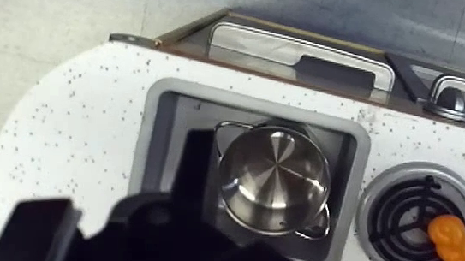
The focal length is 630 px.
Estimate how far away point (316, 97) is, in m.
0.690
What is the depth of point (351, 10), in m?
1.261
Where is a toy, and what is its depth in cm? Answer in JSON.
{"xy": [457, 247], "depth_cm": 65.7}
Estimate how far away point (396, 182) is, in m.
0.690
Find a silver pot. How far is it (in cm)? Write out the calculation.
Pixel: (275, 181)
Opposite edges: (274, 126), (274, 236)
Size in the image = 236 − 126 = 110 px
Actual size ≈ 12.8 cm
Distance from the camera = focal length × actual size / size in the image = 630 × 12.8 / 110 = 73.3 cm
